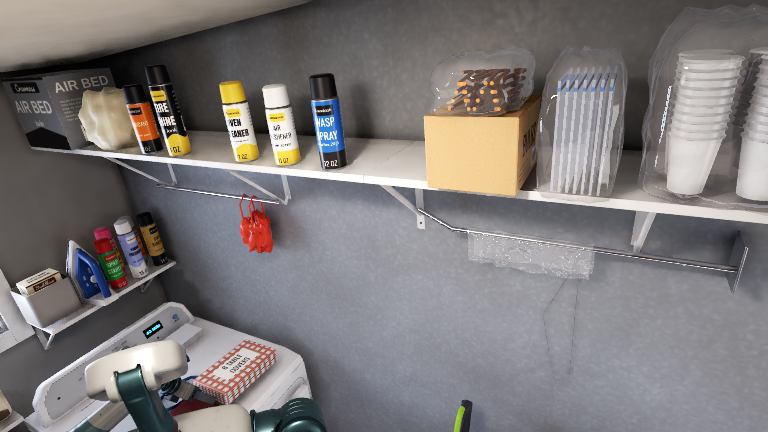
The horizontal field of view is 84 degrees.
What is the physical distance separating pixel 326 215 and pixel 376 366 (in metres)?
0.635

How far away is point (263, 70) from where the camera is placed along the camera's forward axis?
1304 millimetres

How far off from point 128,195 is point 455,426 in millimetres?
1721

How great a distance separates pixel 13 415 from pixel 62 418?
14.9cm

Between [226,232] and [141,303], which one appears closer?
[226,232]

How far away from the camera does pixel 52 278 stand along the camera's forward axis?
5.282ft

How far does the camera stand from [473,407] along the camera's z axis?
1475mm

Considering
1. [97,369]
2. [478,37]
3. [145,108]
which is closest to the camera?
[97,369]

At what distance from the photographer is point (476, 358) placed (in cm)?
137.7

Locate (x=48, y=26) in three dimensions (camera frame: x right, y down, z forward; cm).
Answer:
(-62.1, -35.1, 78.8)

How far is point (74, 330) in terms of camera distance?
1.837m

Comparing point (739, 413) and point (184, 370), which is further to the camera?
point (739, 413)

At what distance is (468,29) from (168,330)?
1.752 m

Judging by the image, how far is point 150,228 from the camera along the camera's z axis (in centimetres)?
187.9

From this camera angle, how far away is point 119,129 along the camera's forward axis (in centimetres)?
135.5

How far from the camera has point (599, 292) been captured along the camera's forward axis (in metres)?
1.089

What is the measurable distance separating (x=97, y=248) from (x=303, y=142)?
1.085 metres

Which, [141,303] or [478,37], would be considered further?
[141,303]

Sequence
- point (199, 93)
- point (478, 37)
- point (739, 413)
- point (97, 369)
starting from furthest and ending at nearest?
1. point (199, 93)
2. point (739, 413)
3. point (478, 37)
4. point (97, 369)

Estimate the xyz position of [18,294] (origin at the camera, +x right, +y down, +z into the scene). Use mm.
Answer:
(-1333, 286, 1551)

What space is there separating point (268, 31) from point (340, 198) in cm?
53.5

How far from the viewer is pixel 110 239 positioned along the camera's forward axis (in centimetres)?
180.8

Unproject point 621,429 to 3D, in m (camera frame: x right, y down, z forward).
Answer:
(0.685, 0.616, 1.227)
